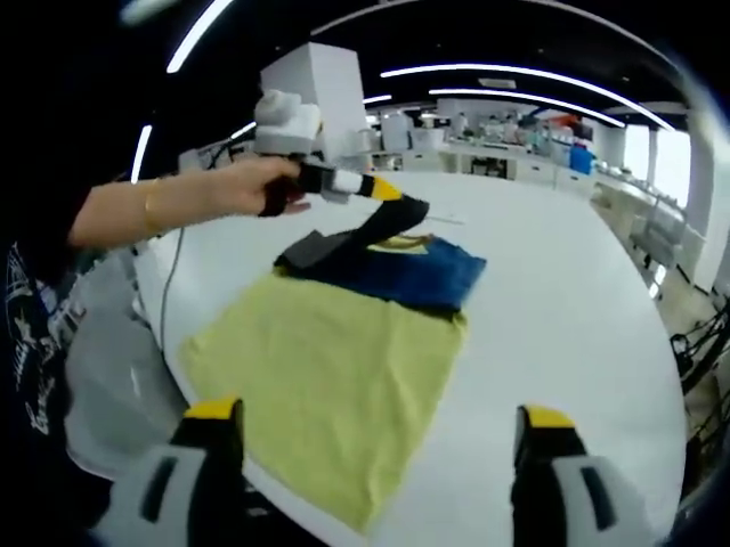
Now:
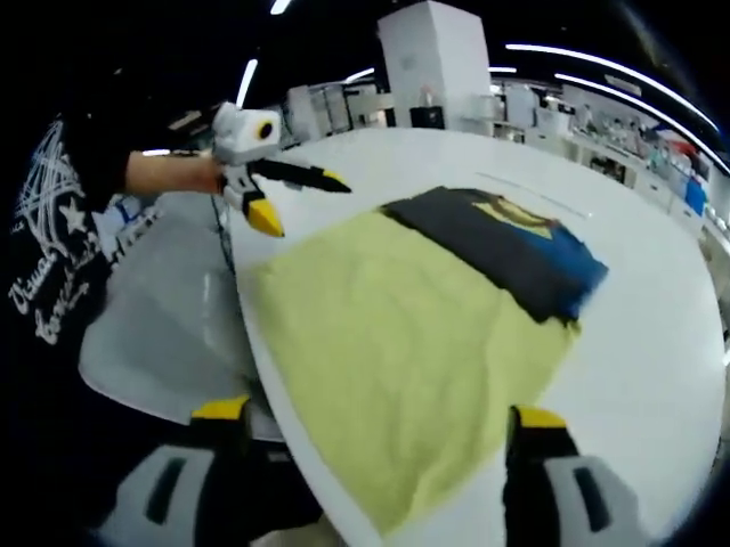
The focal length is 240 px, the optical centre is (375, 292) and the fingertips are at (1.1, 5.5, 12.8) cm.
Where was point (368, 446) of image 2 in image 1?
[319, 465]
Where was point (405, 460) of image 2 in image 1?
[352, 469]
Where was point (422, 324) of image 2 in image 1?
[330, 356]
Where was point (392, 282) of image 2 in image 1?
[298, 329]
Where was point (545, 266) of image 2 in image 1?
[425, 277]
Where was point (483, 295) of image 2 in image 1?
[374, 319]
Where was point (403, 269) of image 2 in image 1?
[303, 316]
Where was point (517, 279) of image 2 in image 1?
[401, 297]
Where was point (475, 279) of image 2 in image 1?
[365, 308]
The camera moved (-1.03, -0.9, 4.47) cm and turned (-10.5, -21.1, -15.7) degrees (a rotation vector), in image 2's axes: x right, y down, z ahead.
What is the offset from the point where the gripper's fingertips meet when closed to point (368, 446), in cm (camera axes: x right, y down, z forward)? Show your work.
In image 1: (319, 465)
Lens distortion: too large to triangulate
Estimated depth ≈ 14.9 cm
Right of the camera ≈ -0.5 cm
Down from the camera ≈ 11.2 cm
Offset = (right, down, depth) - fingertips = (-0.5, 11.2, 14.9) - (1.1, 5.5, 12.8) = (-1.6, 5.7, 2.1) cm
Between the fingers? no
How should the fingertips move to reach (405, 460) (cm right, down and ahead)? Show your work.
In image 1: (352, 469)
Lens distortion: large, but it has little effect on this depth
Without the rotation = (352, 469) rotated by (10.5, 21.1, 15.7) degrees = (401, 409)
Disparity in y = 409 - 460 = -51 px
Pixels from centre = 409 - 292 = 117 px
Depth = (focal length · move down - pixels from centre · move ahead) / disparity = (240 · (-0.9) - 117 · 4.47) / (-51) = (-216 - 522.99) / (-51) = -738.99 / (-51) = 14.5 cm
Right of the camera ≈ 2.2 cm
Down from the camera ≈ 12.5 cm
Offset = (right, down, depth) - fingertips = (2.2, 12.5, 14.5) - (1.1, 5.5, 12.8) = (1.1, 7.0, 1.7) cm
Between the fingers? no
